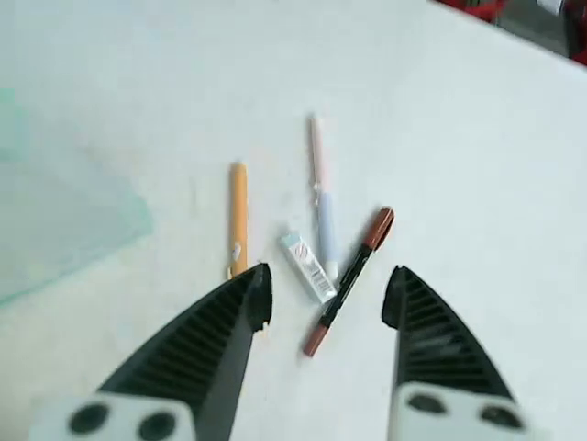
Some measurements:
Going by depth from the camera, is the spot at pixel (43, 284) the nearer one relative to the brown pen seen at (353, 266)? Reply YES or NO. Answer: YES.
